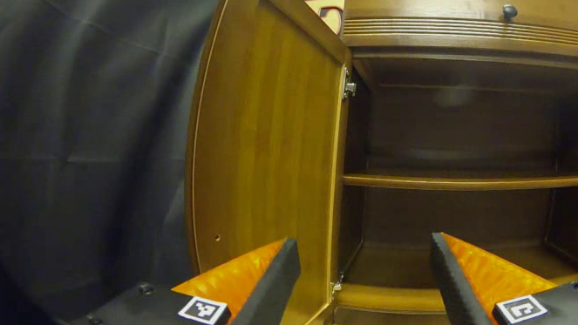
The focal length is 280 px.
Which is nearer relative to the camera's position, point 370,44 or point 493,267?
point 493,267

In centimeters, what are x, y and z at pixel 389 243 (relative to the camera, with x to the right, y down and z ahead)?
(28.0, 28.6, 76.9)

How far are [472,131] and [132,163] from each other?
100.2 centimetres

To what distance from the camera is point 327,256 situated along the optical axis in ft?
1.462

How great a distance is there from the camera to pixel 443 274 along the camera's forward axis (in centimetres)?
11.1

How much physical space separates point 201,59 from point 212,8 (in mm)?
1096

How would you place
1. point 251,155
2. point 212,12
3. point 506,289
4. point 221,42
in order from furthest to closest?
point 212,12
point 251,155
point 221,42
point 506,289

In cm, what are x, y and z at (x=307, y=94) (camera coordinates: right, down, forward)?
(2.0, -9.1, 32.3)

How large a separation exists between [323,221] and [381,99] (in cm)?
47.3

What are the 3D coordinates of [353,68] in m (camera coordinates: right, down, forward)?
(0.108, -0.185, 0.448)

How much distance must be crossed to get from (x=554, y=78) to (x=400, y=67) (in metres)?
0.345

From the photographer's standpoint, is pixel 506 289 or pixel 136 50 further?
pixel 136 50

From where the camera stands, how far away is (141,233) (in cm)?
81.3

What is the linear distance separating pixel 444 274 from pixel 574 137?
0.716m

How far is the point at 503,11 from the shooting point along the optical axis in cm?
28.9

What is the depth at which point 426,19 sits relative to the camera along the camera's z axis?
1.177 ft

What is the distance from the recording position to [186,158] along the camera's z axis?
18.9 centimetres

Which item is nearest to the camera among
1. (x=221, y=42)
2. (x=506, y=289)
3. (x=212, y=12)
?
(x=506, y=289)

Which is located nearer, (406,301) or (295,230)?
(295,230)

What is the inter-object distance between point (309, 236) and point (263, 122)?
0.204m

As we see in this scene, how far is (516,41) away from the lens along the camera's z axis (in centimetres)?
29.2

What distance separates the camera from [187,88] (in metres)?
0.965

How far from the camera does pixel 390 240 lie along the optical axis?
76.6 cm
